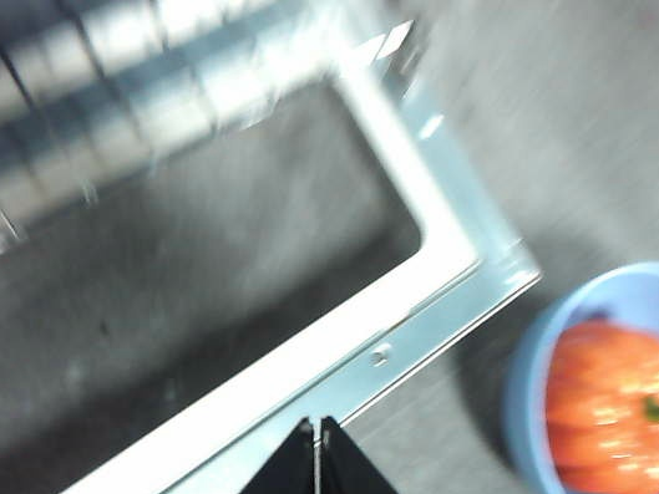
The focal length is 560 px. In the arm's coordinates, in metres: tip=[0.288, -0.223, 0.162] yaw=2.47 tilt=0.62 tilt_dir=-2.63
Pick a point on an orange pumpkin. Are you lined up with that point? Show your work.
Orange pumpkin: pixel (625, 422)
Spot straight below the gripper: (253, 429)
Error right in the picture: about 0.165 m
Error up in the picture: about 0.002 m
Picture right, in the arm's axes = (cos(yaw), sin(yaw)) = (cos(2.47), sin(2.47)) = (-0.783, 0.622)
Picture up, in the arm's axes = (-sin(yaw), cos(yaw)) = (-0.622, -0.783)
Move = error right * picture right + error up * picture up = 0.165 * (-0.783, 0.622) + 0.002 * (-0.622, -0.783) = (-0.130, 0.101) m
Goal = tip + move = (0.288, -0.223) + (-0.130, 0.101) = (0.158, -0.122) m
Length of the move = sqrt((-0.130)^2 + 0.101^2) = 0.165 m
Lined up (within 0.02 m)? 0.165 >= 0.02, so no
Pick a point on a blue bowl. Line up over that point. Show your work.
Blue bowl: pixel (655, 298)
Spot straight below the gripper: (253, 429)
Error right in the picture: about 0.206 m
Error up in the picture: about 0.064 m
Picture right, in the arm's axes = (cos(yaw), sin(yaw)) = (cos(2.47), sin(2.47)) = (-0.783, 0.622)
Picture up, in the arm's axes = (-sin(yaw), cos(yaw)) = (-0.622, -0.783)
Move = error right * picture right + error up * picture up = 0.206 * (-0.783, 0.622) + 0.064 * (-0.622, -0.783) = (-0.201, 0.078) m
Goal = tip + move = (0.288, -0.223) + (-0.201, 0.078) = (0.087, -0.145) m
Length of the move = sqrt((-0.201)^2 + 0.078^2) = 0.216 m
Lined up before moving (within 0.02 m)? 0.216 >= 0.02, so no
